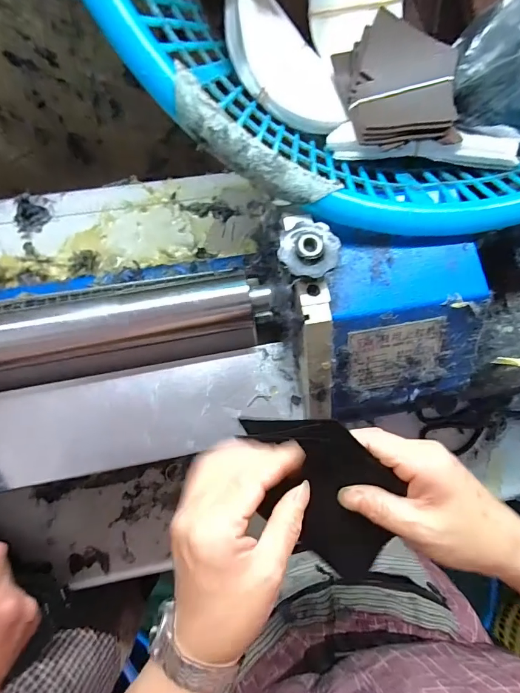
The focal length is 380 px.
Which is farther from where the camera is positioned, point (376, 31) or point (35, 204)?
point (35, 204)

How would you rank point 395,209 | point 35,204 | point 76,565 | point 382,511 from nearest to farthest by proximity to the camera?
1. point 382,511
2. point 395,209
3. point 76,565
4. point 35,204

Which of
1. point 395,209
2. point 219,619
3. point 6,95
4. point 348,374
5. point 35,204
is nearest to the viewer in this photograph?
point 219,619

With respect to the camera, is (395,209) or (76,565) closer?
(395,209)

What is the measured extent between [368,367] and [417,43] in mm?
273

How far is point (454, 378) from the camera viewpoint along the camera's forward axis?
13.25 inches

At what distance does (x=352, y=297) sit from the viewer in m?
0.294

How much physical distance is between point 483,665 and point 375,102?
409mm

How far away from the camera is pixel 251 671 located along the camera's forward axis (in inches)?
12.84

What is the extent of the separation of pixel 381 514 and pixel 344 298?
0.154 metres

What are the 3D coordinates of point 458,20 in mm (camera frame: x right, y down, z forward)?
(169, -274, 331)

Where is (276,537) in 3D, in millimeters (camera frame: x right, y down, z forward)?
(10, 110, 216)

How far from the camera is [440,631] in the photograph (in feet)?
1.105

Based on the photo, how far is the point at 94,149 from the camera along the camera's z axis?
2.493 ft

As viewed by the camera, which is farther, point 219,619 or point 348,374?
point 348,374

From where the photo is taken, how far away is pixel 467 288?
0.298m

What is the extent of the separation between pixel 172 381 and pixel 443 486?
238 mm

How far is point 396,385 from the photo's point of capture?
330 mm

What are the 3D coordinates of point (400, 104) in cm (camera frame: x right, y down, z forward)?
(11.6, -19.9, 32.1)

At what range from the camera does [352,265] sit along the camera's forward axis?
11.83 inches

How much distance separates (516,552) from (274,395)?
0.207m

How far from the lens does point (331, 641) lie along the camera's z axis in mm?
312

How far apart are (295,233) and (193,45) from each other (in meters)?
0.163
